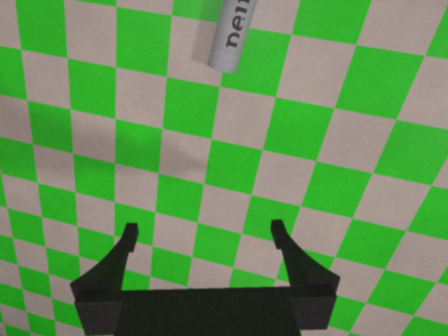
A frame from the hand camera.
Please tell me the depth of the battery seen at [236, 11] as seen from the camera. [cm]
15.4 cm

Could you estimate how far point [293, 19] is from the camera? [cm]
16.8 cm

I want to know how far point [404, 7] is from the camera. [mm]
159 mm

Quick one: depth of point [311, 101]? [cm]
18.4 cm

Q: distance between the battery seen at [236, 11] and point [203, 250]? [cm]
18.2 cm

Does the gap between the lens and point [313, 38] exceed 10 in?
No

